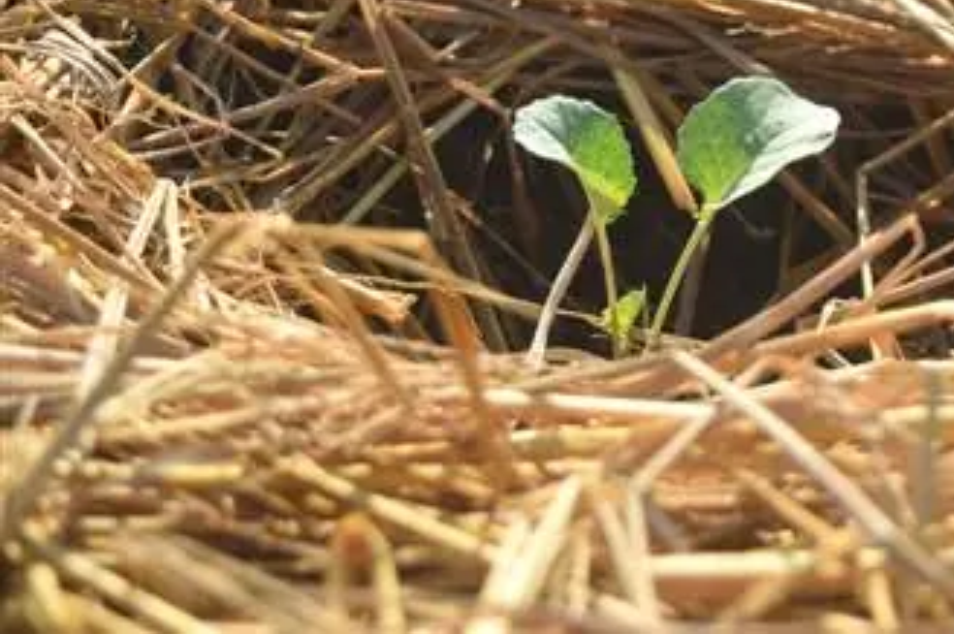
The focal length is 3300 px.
1. How wide does the pair of green leaves at pixel (x=705, y=158) measure? Use a full sentence.
The estimated width of the pair of green leaves at pixel (x=705, y=158) is 5.3 cm.
